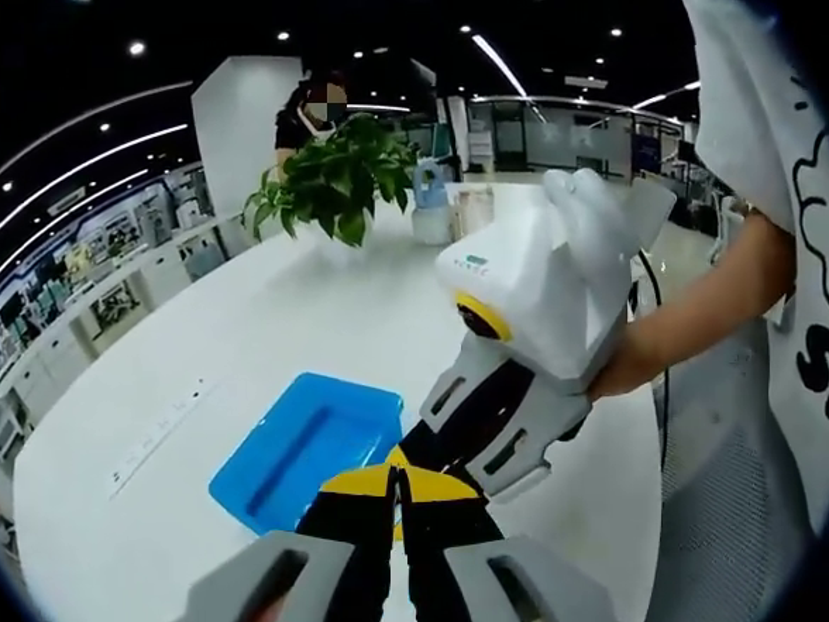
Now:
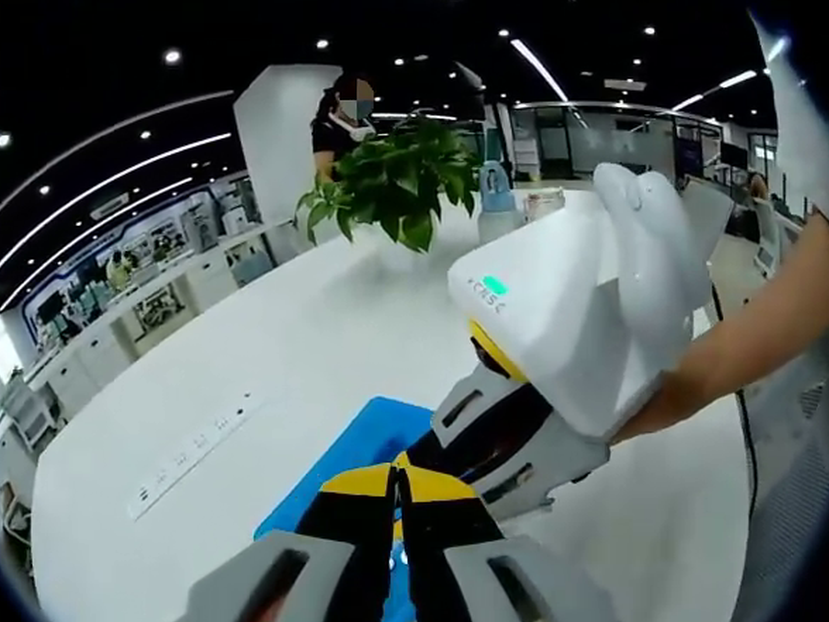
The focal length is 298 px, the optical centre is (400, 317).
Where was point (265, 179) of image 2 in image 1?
[219, 171]
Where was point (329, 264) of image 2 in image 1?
[275, 258]
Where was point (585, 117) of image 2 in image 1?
[544, 112]
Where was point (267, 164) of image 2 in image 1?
[221, 155]
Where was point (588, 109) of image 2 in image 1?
[547, 104]
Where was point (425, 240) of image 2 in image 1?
[358, 236]
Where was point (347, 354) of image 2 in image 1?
[287, 341]
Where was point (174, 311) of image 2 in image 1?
[129, 307]
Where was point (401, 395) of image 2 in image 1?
[333, 372]
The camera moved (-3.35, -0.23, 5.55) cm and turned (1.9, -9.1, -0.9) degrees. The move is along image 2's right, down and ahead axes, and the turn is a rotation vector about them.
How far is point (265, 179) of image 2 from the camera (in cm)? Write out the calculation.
In image 1: (219, 171)
Lens distortion: too large to triangulate
Depth ≈ 290.3 cm
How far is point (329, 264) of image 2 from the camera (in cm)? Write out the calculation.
In image 1: (275, 258)
Lens distortion: too large to triangulate
Depth ≈ 85.2 cm
